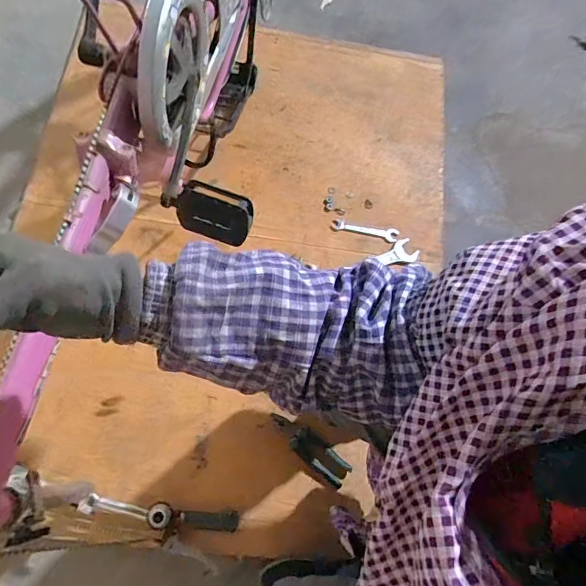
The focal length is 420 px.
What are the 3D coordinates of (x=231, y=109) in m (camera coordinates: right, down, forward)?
(-0.147, -0.435, 0.998)

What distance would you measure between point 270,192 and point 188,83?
48.5 centimetres

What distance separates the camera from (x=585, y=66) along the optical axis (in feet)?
4.272

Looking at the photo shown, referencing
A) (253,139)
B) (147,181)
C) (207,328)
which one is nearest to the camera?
(207,328)

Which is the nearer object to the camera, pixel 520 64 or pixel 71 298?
pixel 71 298

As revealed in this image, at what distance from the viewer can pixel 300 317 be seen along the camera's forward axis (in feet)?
1.052

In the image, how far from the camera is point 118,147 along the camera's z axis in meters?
0.463

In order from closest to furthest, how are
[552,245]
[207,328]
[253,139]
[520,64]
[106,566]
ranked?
[552,245]
[207,328]
[106,566]
[253,139]
[520,64]

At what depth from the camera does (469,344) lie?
9.05 inches

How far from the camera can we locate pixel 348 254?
3.275 ft

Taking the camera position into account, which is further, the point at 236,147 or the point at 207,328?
the point at 236,147

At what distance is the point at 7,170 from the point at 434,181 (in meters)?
1.052

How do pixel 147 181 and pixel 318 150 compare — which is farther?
pixel 318 150

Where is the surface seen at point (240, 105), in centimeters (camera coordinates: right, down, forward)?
(-12.9, -45.7, 102.5)

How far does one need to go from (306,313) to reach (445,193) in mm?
882

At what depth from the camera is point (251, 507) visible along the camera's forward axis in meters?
0.815

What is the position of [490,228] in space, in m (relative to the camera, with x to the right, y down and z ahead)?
(0.502, -0.165, 1.070)

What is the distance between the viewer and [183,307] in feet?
0.961

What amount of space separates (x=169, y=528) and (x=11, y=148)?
92.5cm

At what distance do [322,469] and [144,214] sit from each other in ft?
2.208

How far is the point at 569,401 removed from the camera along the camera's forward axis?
7.17 inches

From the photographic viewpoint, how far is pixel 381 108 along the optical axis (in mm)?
1105

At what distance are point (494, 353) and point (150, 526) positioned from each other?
0.767 metres
